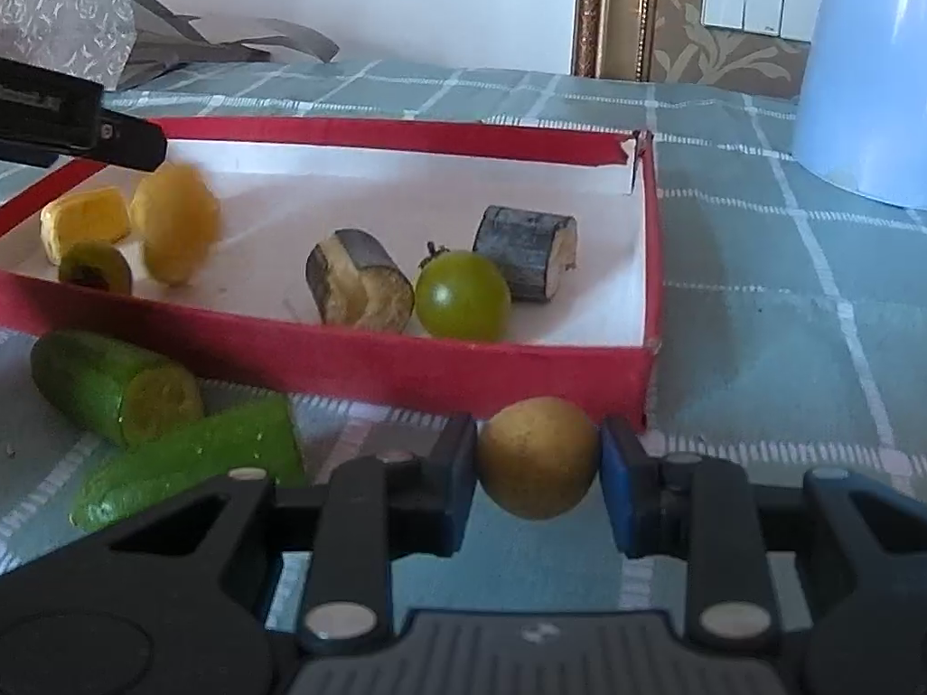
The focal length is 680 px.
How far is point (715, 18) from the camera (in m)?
0.675
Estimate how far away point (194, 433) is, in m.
0.158
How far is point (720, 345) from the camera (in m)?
0.260
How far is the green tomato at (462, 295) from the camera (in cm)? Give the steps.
True size ≈ 3.5 cm
Edge pixels: (413, 292), (511, 299)
Size in pixels = √((511 - 413)² + (299 - 292)²) = 98 px
Distance = focal length · true size / size in pixels = 680 · 3.5 / 98 = 24.3 cm
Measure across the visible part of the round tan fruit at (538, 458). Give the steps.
True size ≈ 2.5 cm
Edge pixels: (538, 397), (538, 520)
Size in pixels = 520 - 397 = 123 px
